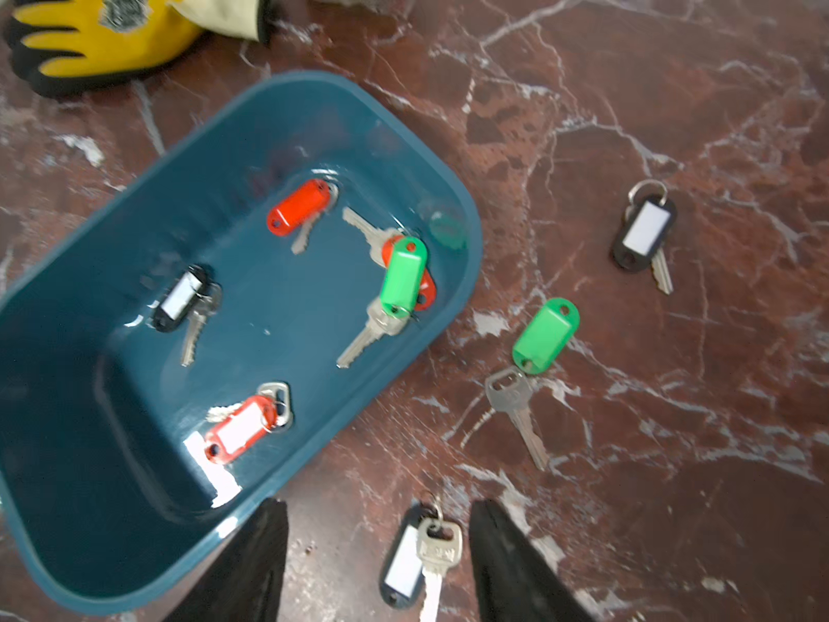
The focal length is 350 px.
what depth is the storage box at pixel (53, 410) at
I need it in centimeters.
19.3

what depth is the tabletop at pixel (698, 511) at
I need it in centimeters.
17.7

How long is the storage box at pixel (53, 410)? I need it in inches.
9.6

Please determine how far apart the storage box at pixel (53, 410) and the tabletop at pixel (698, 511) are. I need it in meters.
0.347

